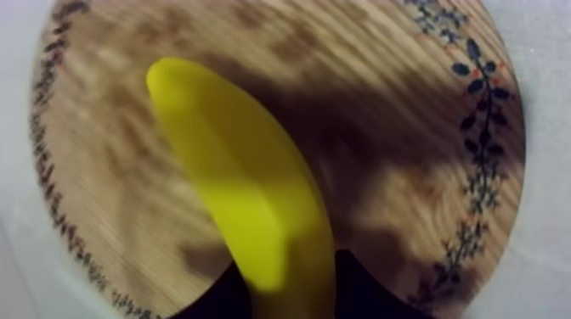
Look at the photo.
**Guess how far the spot at pixel (519, 244) is from the lens.**
15.5 cm

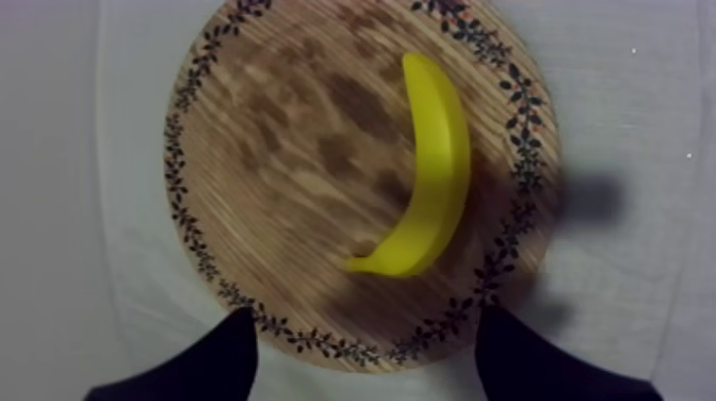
**Guess how far the spot at pixel (674, 309) is from the lens.**
23.1 cm

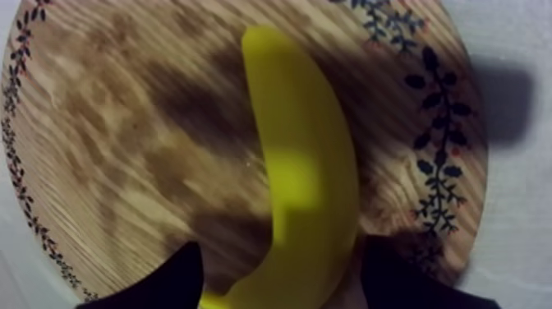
**Guess how far the spot at pixel (511, 289) is from the lens.**
14.5 cm

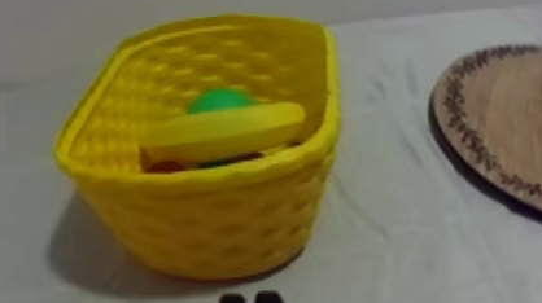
**Guess how far the spot at pixel (108, 7) is from the lens.**
62.2 cm

